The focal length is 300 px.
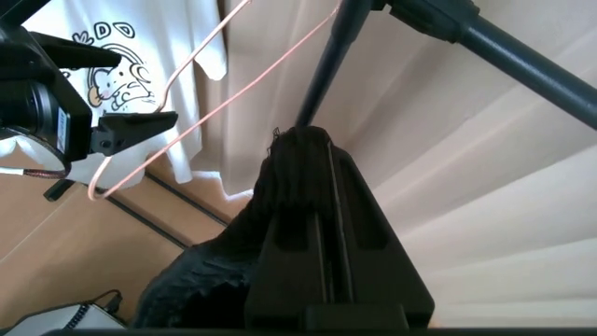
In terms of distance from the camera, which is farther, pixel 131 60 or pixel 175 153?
pixel 175 153

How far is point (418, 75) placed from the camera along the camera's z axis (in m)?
0.51

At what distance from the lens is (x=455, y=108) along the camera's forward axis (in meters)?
0.47

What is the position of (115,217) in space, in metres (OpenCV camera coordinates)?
(-0.700, 0.203, 1.181)

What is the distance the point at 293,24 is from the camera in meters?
0.56

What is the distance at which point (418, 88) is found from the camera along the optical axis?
1.690ft

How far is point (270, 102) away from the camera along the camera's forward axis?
774 millimetres

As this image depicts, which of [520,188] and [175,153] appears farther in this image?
[175,153]

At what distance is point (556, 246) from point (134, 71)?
3.083ft

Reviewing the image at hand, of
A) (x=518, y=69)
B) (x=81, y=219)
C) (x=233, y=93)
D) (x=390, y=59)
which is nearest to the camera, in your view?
(x=518, y=69)

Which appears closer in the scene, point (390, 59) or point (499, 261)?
point (390, 59)

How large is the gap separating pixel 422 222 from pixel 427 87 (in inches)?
15.17

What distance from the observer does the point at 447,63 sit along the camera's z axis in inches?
17.82

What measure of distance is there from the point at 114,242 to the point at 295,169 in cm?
127.4

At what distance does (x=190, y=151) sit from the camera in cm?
88.0

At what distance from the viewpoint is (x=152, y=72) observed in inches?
23.51

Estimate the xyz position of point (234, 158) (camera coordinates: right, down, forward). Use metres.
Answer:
(-0.199, -0.026, 1.008)

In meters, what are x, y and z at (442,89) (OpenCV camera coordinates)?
(0.233, -0.121, 0.477)

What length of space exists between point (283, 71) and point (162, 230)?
0.86 meters

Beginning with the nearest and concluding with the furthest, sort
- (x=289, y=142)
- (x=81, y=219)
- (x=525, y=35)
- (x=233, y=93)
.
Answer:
(x=289, y=142) < (x=525, y=35) < (x=233, y=93) < (x=81, y=219)

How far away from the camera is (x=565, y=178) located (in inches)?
18.46

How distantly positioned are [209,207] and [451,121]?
1.04m

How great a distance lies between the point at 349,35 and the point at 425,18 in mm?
62
